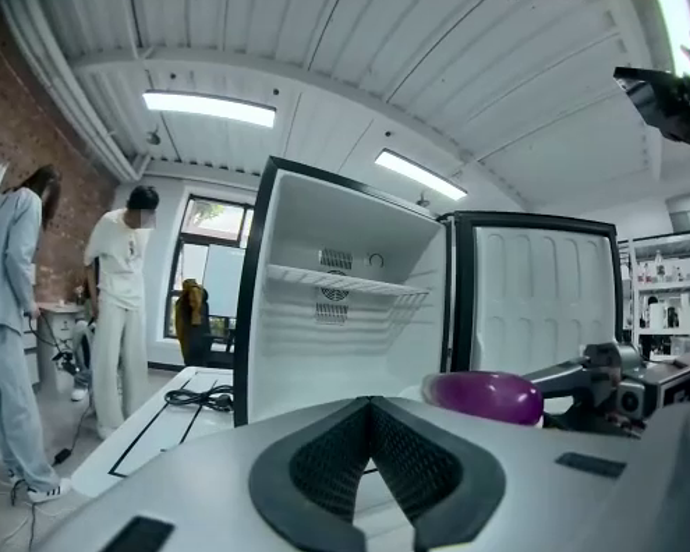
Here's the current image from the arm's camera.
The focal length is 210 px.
| the point at column 474, row 201 vs the point at column 501, row 170 nearer camera | point at column 501, row 170 |
| proximity winner the point at column 558, row 328 vs the point at column 191, row 292 | point at column 558, row 328 |
| the point at column 351, row 170 depth value (m) | 2.8 |
| depth of the point at column 375, row 134 (m) | 2.1 |
| camera range to the point at column 180, row 272 (m) | 2.9 |
| the point at column 558, row 328 to the point at column 501, row 170 straight line (m) | 2.8 |
| line length the point at column 180, row 272 to the point at column 474, row 201 (m) | 4.7 |
